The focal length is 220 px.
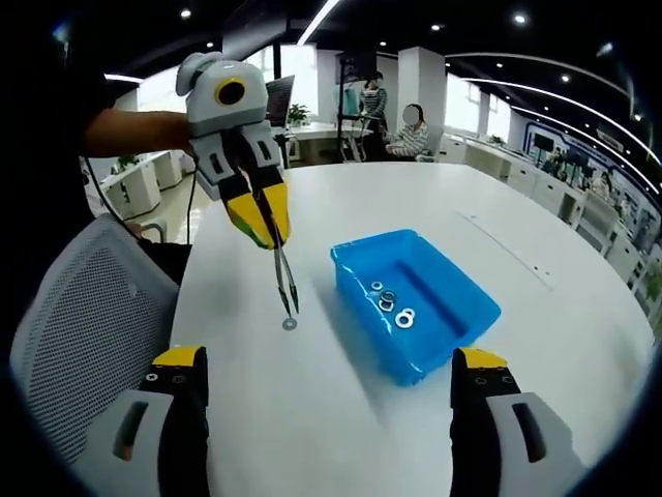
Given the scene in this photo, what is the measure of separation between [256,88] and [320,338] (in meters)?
0.25

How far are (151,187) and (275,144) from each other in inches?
137.29

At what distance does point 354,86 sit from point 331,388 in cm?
203.6

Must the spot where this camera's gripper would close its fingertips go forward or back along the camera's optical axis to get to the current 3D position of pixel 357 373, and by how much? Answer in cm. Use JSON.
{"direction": "forward", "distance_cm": 5.5}

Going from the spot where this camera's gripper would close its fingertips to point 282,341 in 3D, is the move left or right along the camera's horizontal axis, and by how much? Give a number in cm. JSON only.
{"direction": "left", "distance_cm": 5.5}

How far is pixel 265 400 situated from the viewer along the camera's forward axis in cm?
15.5

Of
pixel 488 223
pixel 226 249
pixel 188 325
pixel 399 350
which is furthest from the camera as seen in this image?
pixel 488 223

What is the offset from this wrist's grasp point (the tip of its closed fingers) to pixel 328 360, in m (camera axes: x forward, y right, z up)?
(0.066, -0.008, -0.041)

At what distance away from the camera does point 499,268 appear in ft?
0.96

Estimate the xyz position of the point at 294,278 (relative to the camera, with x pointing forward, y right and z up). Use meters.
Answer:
(0.285, -0.051, -0.033)

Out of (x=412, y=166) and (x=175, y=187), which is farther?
(x=175, y=187)

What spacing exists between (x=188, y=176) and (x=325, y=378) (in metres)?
4.85

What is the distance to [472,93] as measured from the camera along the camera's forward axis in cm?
343.0

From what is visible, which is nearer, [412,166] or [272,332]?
[272,332]

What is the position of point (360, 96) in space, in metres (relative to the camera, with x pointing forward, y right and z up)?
(1.560, 0.245, 1.374)

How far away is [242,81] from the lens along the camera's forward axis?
13.0 centimetres

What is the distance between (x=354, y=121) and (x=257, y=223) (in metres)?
2.32

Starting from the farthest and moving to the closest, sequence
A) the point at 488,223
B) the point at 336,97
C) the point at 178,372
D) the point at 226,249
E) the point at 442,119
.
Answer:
the point at 442,119 > the point at 336,97 > the point at 488,223 > the point at 226,249 > the point at 178,372

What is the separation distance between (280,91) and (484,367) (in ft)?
3.17

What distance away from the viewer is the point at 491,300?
0.573 feet

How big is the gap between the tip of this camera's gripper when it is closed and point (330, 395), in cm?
7.3

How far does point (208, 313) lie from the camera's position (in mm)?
231

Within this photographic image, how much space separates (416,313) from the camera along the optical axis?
0.763 ft

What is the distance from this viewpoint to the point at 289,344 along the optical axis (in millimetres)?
206

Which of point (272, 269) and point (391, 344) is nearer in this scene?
point (391, 344)

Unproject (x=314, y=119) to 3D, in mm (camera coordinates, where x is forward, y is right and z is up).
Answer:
(3647, -339, 2567)

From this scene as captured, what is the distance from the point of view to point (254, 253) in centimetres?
32.8
